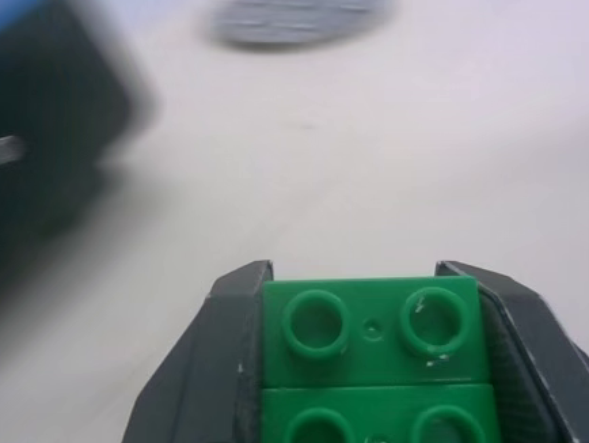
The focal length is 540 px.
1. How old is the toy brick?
The photo can't tell us how old it is.
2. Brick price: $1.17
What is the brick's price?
The brick's price is $1.17.
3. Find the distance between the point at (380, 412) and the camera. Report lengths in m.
Approximately 0.072 metres.
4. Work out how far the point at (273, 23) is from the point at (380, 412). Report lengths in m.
Roughly 0.572 metres.
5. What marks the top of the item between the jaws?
Raised round rings
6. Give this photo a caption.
A gripper holds green studded toy bricks above a pale surface.
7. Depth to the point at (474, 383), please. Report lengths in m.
The point at (474, 383) sits about 0.073 metres away.
